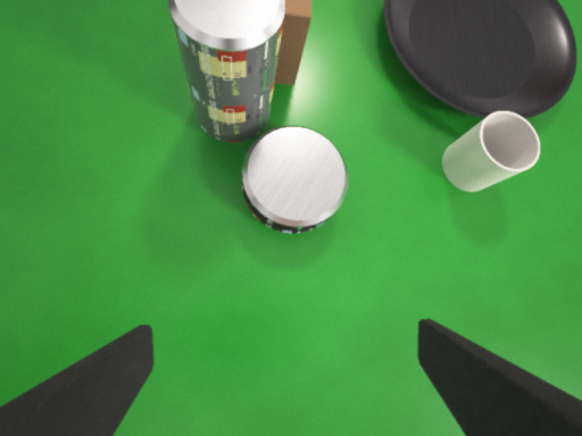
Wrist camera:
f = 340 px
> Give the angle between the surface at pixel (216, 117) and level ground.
Roughly 90 deg
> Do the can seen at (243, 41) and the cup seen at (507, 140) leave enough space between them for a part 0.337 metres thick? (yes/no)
No
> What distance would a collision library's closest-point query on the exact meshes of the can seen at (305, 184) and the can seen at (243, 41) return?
Roughly 0.012 metres
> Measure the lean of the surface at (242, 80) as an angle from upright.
Roughly 0 deg
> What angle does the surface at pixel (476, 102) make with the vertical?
Roughly 67 deg
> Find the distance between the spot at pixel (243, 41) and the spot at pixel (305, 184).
Roughly 0.111 metres
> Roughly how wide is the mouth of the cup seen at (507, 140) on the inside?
Roughly 0.050 metres
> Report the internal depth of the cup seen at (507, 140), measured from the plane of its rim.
Roughly 0.052 metres
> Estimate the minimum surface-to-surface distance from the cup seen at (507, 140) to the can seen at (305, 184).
Roughly 0.105 metres
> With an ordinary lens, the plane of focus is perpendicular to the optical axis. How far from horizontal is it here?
Roughly 16 deg
